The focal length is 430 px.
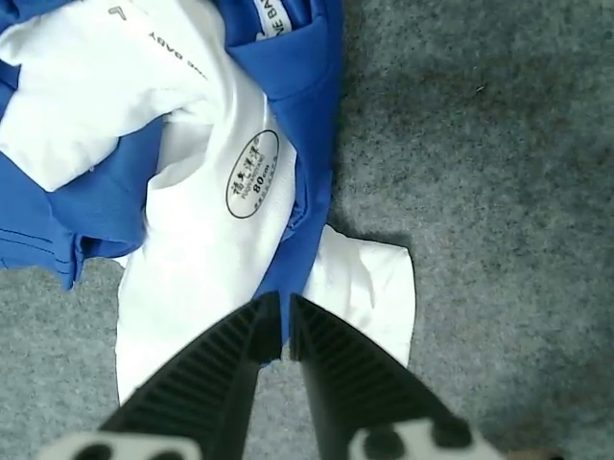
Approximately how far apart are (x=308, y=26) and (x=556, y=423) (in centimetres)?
23.3

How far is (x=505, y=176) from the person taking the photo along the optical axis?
208 mm

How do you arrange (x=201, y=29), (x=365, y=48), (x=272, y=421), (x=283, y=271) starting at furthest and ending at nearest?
(x=272, y=421)
(x=365, y=48)
(x=283, y=271)
(x=201, y=29)

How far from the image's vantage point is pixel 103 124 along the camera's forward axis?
0.512ft

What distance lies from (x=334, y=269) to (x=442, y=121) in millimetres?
88

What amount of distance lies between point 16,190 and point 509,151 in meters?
0.234

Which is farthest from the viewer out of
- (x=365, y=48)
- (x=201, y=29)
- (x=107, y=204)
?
(x=365, y=48)

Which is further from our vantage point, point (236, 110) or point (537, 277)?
point (537, 277)

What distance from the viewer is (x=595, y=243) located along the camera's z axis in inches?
8.28

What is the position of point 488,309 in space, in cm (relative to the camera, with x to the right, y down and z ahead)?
(9.4, 4.0, 22.3)

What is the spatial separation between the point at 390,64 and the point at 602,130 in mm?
102

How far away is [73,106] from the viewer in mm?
148

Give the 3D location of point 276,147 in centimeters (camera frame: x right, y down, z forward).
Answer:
(-1.0, -3.1, 15.8)

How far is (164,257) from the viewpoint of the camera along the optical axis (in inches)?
6.47

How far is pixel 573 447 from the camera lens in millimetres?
232

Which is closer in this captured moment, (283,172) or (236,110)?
(236,110)

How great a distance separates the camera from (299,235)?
7.11 inches

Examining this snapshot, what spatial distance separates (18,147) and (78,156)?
19 mm

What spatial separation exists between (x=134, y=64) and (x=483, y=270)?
0.594 feet

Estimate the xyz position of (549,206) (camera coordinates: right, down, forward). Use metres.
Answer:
(0.117, -0.012, 0.209)

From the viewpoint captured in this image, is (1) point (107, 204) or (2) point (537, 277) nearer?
(1) point (107, 204)

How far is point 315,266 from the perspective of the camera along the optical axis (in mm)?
193

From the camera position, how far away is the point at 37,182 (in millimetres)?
154
